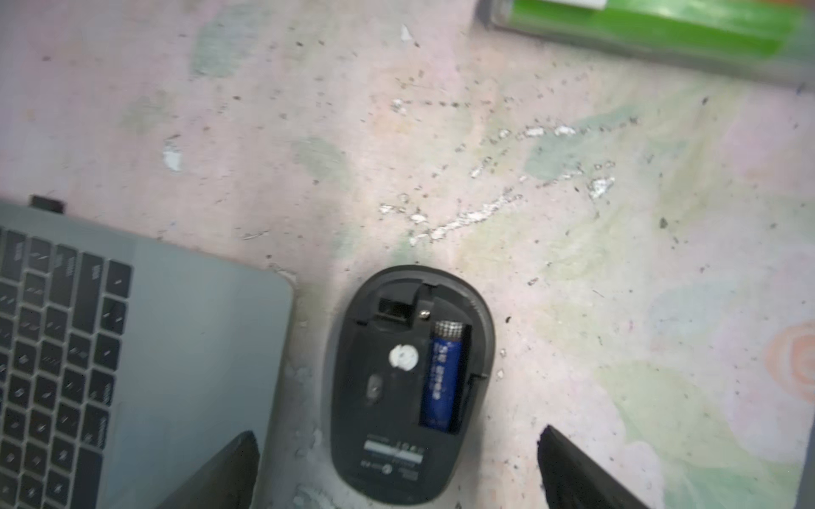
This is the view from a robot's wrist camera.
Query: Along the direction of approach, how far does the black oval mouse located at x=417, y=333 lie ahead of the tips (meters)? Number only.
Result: 0.023
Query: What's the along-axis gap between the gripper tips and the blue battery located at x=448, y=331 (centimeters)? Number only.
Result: 2.4
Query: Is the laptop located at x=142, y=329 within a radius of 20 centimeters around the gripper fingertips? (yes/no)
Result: yes
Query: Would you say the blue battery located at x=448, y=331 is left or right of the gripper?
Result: right
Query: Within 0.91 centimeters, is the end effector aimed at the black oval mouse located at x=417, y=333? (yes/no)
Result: no
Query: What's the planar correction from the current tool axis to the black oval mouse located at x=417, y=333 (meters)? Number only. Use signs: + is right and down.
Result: [0.007, -0.021]
